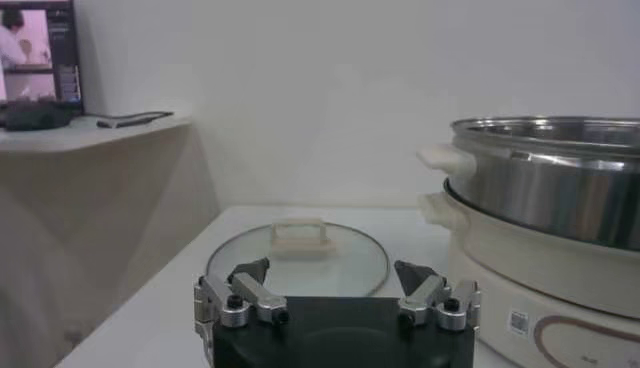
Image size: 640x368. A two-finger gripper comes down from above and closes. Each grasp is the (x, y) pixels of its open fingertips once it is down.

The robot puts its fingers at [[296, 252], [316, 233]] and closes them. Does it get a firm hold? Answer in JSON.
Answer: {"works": true}

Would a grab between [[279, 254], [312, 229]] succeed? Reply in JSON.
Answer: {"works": true}

